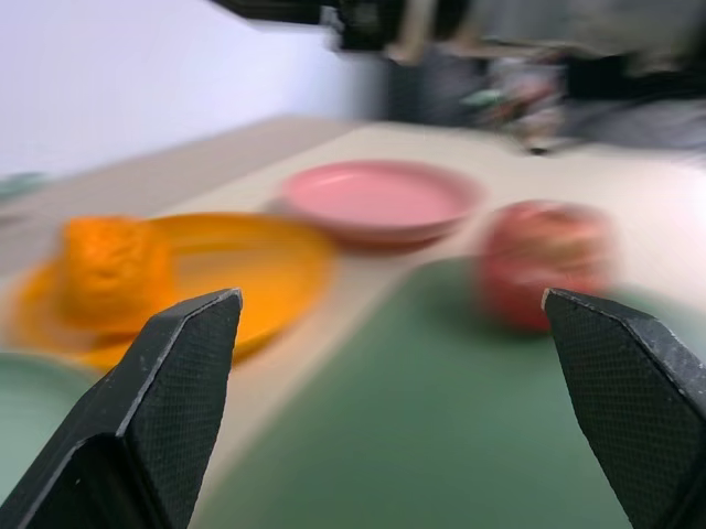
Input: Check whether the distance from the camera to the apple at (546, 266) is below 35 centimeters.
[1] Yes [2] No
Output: 1
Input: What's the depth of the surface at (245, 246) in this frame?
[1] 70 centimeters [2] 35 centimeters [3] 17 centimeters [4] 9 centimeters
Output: 2
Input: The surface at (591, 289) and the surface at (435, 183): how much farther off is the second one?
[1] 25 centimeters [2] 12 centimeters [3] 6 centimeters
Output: 1
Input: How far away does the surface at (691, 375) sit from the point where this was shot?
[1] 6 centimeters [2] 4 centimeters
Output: 1
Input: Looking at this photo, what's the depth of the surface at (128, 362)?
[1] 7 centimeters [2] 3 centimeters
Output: 1
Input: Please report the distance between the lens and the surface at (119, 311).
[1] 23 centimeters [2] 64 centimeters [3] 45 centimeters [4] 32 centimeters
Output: 1
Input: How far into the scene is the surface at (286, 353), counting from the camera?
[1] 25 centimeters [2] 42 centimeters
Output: 1
